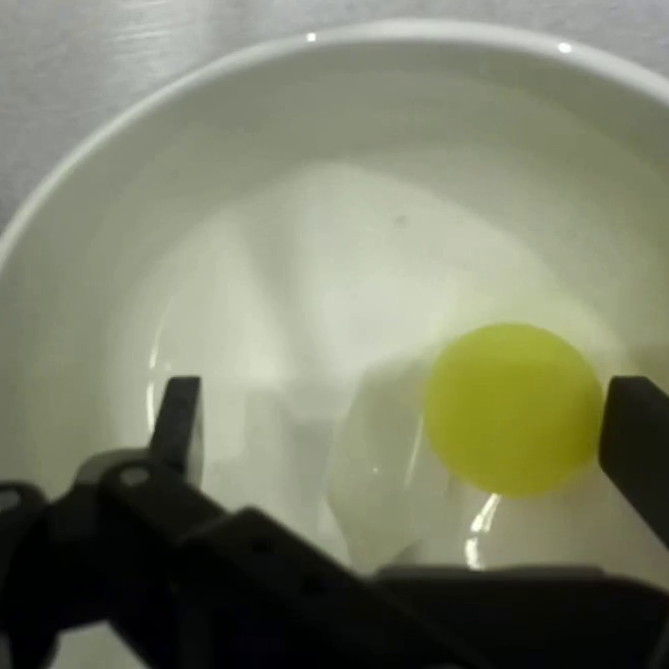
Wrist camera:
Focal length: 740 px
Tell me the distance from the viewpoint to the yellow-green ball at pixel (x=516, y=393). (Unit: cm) 16.4
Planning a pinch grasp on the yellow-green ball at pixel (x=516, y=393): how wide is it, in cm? 3.7
